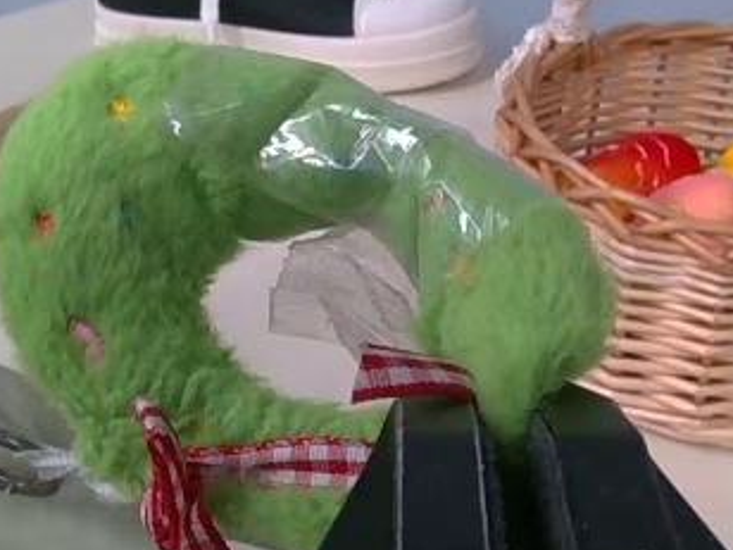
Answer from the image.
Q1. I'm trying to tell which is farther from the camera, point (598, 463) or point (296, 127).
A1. Point (296, 127).

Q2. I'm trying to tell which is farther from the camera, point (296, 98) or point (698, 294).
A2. Point (698, 294).

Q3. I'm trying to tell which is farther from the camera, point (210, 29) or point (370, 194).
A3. Point (210, 29).

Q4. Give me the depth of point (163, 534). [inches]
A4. 4.2 inches.

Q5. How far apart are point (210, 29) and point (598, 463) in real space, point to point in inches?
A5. 22.5 inches.

